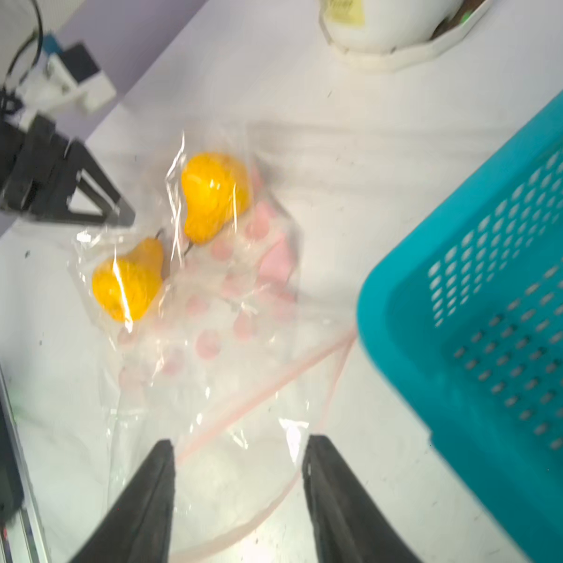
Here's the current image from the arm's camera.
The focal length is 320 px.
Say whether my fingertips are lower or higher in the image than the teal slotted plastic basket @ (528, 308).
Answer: The fingertips are lower in the image.
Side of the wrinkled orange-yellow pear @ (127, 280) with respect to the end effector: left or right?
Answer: Left!
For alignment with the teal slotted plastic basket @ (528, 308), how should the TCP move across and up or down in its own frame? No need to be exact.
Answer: Move the gripper 7 inches to the right and 1 inch down.
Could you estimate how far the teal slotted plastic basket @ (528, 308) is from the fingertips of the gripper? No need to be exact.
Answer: 9 inches from the fingertips.
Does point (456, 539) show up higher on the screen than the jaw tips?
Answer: No.
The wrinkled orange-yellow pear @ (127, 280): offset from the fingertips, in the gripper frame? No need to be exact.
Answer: Using the gripper's own axes, the move from the fingertips to the wrinkled orange-yellow pear @ (127, 280) is 4 inches to the left, 2 inches down and 8 inches forward.
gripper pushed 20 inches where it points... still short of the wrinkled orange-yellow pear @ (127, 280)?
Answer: No
